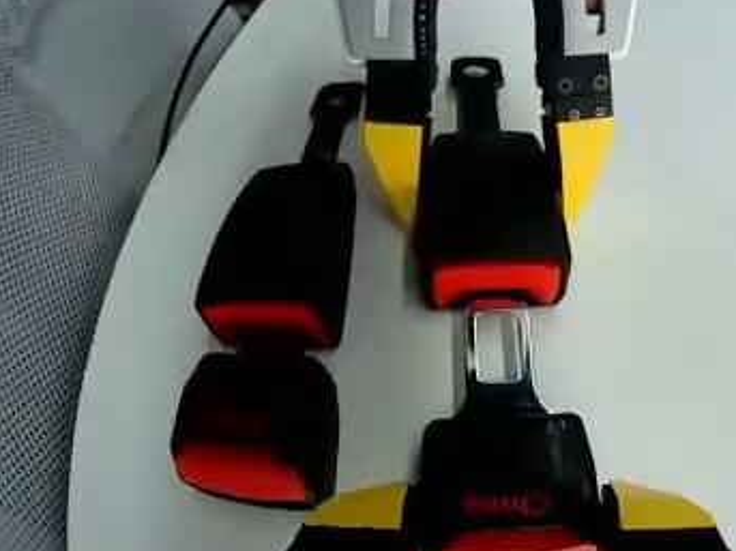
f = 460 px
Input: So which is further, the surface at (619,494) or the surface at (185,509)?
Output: the surface at (185,509)
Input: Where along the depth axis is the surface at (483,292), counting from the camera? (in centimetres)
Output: approximately 14.5 cm
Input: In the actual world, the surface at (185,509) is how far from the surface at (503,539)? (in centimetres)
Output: approximately 11.4 cm
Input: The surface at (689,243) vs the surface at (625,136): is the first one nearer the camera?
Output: yep
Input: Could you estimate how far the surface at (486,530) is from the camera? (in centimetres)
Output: approximately 9.7 cm
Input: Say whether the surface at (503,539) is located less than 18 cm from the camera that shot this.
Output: yep
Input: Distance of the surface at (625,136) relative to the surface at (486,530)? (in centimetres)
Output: approximately 19.8 cm
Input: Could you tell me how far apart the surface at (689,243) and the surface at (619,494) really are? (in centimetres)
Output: approximately 13.1 cm
